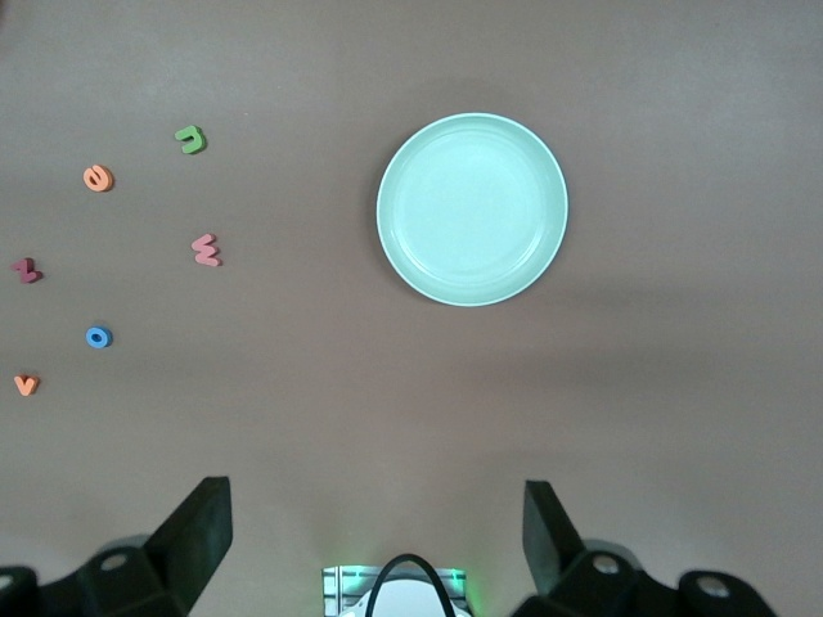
distance from camera to the blue plate = 53.3 cm
the blue plate - width = 19.8 cm
